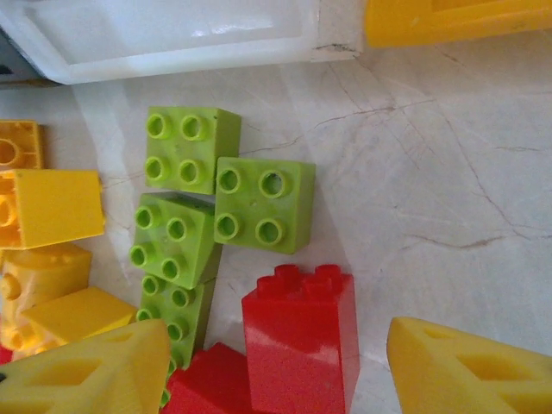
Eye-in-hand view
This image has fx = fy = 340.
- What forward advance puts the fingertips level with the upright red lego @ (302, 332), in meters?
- 0.009 meters.
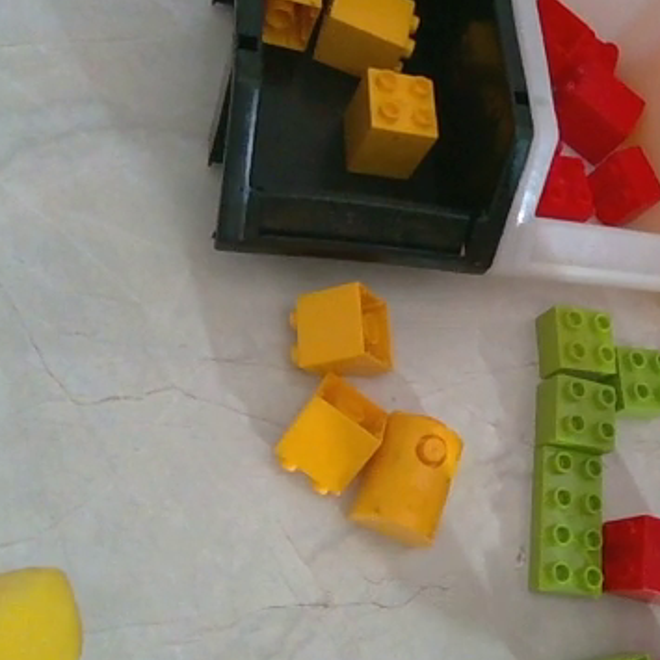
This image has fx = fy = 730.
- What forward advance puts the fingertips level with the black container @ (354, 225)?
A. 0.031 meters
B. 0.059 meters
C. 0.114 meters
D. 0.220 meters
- D
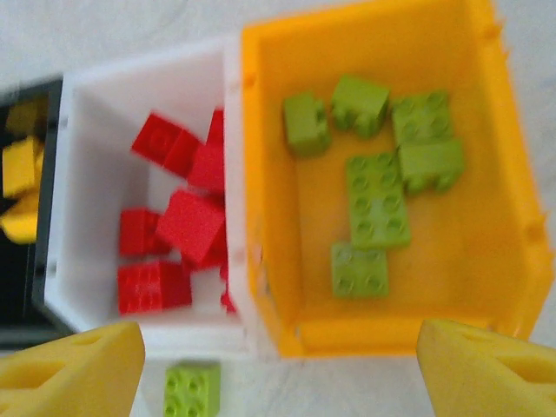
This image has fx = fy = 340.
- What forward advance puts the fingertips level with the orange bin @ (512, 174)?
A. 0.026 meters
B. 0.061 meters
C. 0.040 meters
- B
